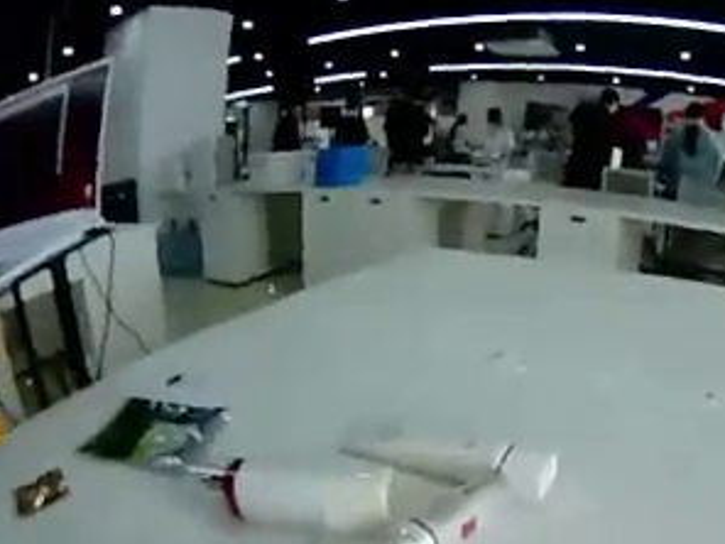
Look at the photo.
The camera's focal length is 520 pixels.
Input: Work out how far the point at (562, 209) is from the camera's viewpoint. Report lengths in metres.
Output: It's 2.352 m away.
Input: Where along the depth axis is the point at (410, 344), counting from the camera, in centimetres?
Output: Somewhere near 68.5 cm.
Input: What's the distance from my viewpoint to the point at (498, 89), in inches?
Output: Estimated at 210.0 in.
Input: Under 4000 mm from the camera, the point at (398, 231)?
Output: yes
